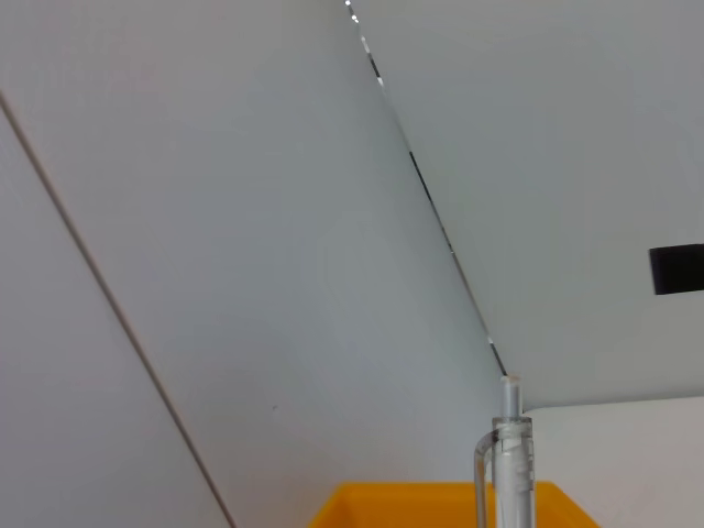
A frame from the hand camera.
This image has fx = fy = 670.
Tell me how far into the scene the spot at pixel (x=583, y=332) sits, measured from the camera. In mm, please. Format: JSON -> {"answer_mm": 701}
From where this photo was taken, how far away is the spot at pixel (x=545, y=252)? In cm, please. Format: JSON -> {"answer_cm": 68.5}
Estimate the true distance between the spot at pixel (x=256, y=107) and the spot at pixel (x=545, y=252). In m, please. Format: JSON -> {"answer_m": 0.328}
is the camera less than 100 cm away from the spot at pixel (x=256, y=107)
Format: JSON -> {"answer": true}
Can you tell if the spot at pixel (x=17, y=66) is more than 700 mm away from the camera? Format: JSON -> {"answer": false}
